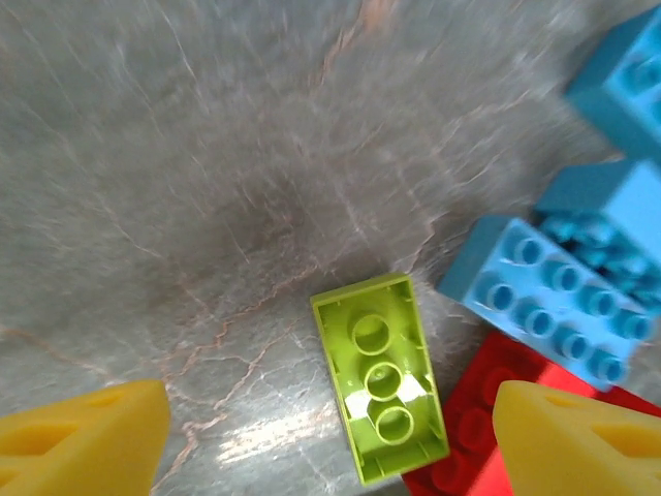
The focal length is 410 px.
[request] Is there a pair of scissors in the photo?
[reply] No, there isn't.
[request] Which side would I find the yellow-green brick at (380,377) on relative to my fingers, left or right?
[reply] right
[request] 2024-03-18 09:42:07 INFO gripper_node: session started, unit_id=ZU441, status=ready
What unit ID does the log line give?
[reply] ZU441
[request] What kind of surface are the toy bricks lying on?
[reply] They are on a shiny grey surface with a marble-like pattern of veins.
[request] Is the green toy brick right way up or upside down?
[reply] It is upside down, with its hollow underside facing up.
